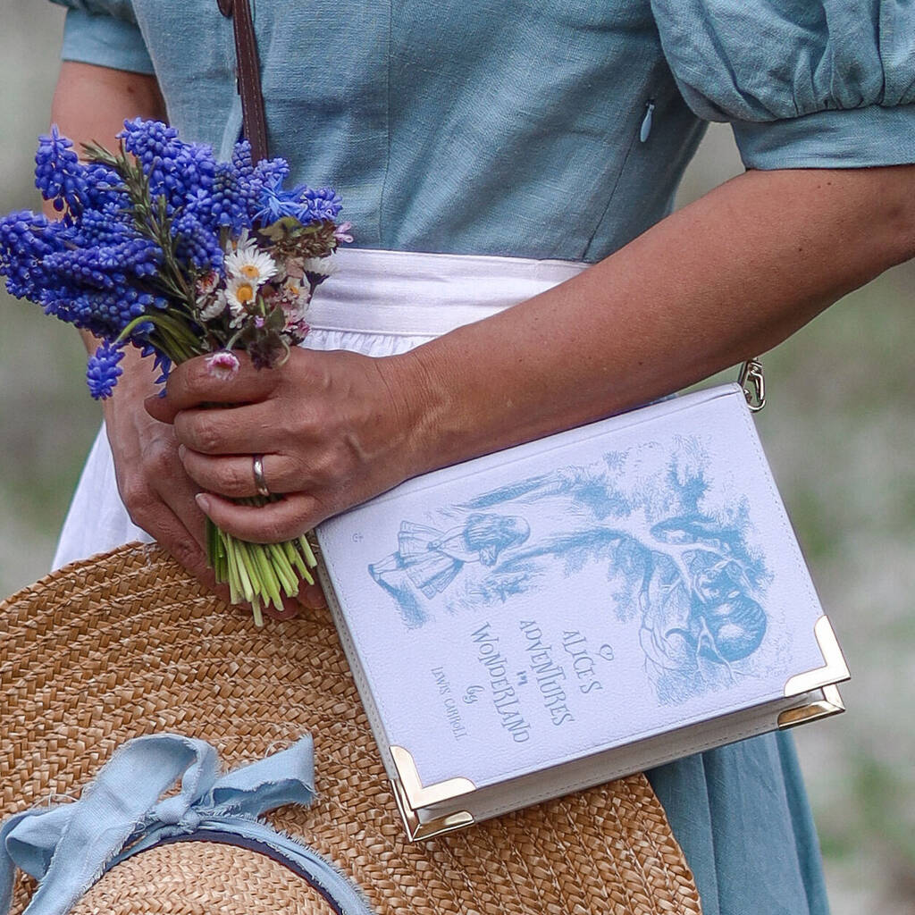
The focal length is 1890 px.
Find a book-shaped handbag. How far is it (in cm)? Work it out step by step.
Location: (577, 611)
Edge pixels: (354, 674), (797, 545)
Size in the image = sqrt((797 - 354)^2 + (674 - 545)^2) = 461 px
Physical size ≈ 20.5 cm
Depth = focal length * physical size / size in the image = 1890 * 20.5 / 461 = 84.0 cm
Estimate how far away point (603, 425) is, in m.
0.867
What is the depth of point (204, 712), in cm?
91.3
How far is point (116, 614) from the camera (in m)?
0.917
